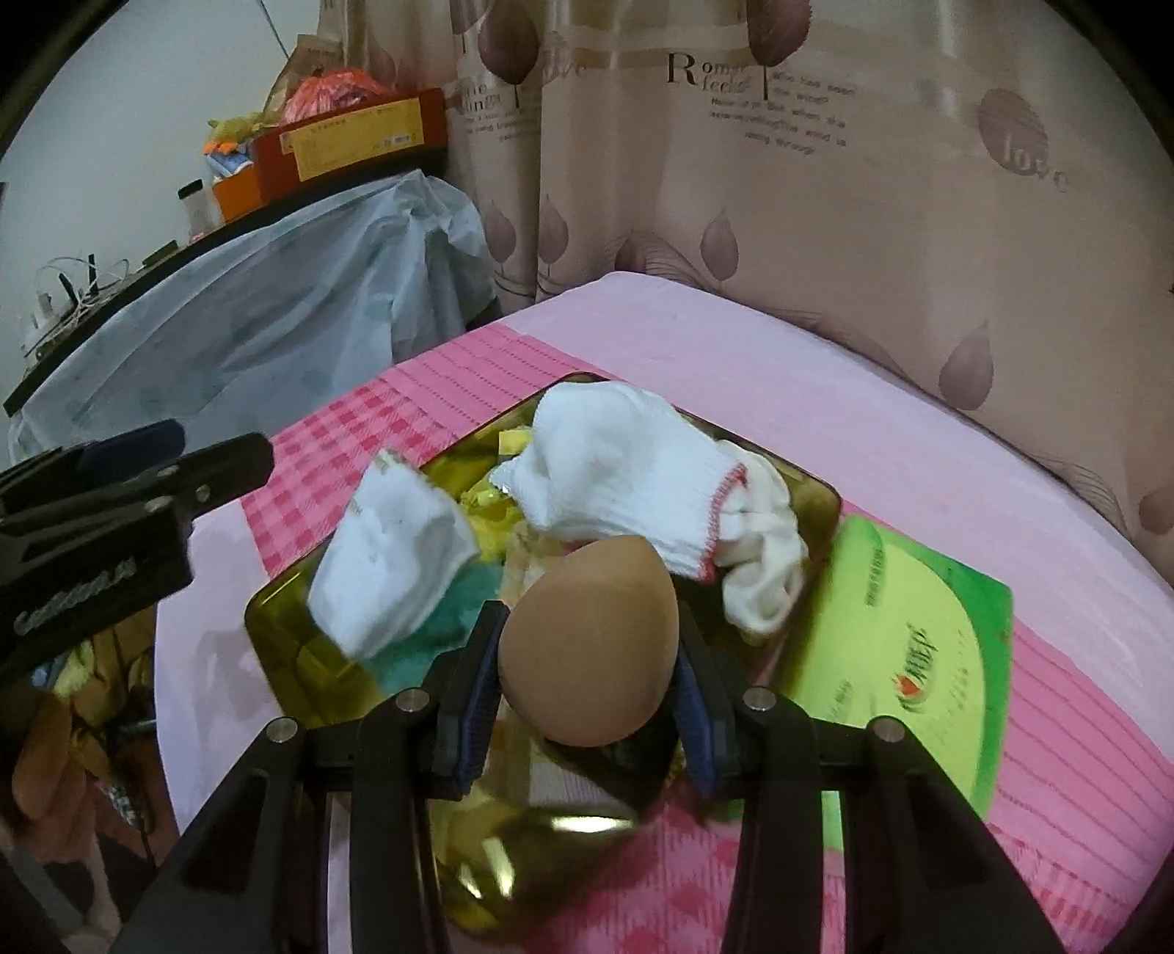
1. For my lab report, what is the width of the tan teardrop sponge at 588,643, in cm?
3.8 centimeters.
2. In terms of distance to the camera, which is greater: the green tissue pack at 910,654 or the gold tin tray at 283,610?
The gold tin tray.
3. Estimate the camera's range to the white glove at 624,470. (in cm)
15.6 centimeters.
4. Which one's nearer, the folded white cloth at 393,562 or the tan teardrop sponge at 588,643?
The tan teardrop sponge.
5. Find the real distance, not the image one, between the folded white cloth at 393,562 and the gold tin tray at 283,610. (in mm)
72 millimeters.
